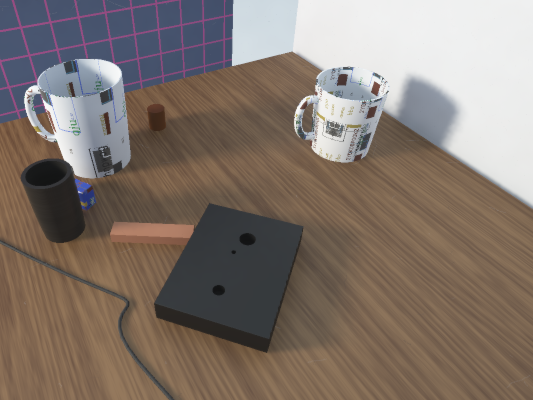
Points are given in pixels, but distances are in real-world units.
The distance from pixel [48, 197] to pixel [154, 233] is 4.5 inches.
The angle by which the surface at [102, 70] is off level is 89 deg.
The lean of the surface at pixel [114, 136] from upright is 3 deg.
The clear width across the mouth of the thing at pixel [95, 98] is 3.7 inches.
